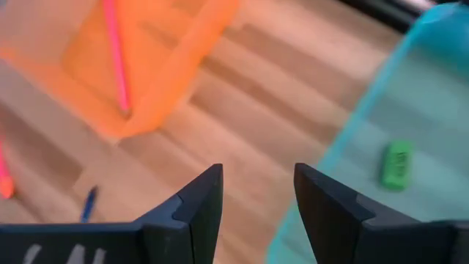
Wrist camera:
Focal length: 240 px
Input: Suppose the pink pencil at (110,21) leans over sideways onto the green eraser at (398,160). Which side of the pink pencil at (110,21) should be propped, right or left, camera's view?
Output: right
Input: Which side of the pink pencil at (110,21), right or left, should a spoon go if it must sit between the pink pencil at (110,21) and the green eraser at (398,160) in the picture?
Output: right
